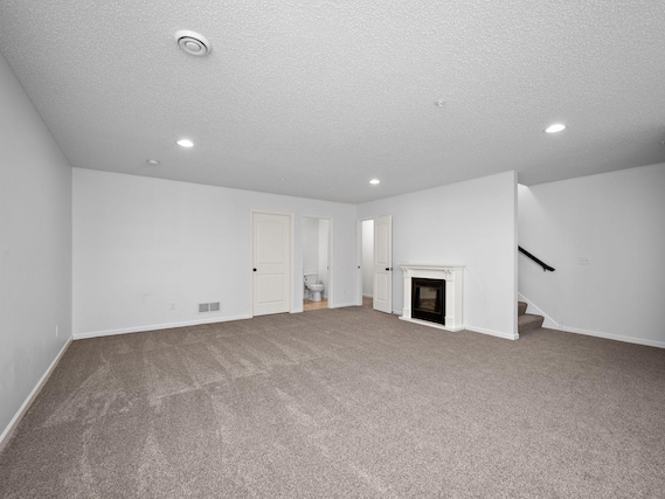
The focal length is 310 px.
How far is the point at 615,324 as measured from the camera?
455 cm

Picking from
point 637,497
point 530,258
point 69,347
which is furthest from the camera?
point 530,258

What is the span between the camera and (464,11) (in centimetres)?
156

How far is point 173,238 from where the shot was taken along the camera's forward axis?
5409 mm

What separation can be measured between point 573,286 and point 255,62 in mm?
5700

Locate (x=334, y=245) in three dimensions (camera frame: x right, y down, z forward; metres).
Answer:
(0.07, -0.08, 7.36)

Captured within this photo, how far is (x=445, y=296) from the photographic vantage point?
523 centimetres

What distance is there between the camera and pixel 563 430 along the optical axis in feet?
6.89

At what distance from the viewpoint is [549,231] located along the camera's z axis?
207 inches

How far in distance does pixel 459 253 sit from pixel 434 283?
70 centimetres

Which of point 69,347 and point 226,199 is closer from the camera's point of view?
point 69,347

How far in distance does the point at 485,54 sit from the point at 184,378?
3727 mm

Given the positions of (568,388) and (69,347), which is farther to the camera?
(69,347)

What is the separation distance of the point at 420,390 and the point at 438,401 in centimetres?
23

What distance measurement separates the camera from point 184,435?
6.97 feet

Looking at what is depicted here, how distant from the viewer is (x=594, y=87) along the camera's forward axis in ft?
7.37

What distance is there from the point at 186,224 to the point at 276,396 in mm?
3925

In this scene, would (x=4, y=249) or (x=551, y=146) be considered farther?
(x=551, y=146)

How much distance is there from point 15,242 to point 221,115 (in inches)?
72.7

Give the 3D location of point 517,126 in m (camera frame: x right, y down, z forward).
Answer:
(1.84, -1.22, 2.99)

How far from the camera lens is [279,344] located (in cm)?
430

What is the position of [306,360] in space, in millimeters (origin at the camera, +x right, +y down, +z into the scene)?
(-296, 1304, 3607)

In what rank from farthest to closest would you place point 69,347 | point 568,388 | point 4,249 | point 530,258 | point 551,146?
point 530,258 > point 69,347 > point 551,146 > point 568,388 > point 4,249
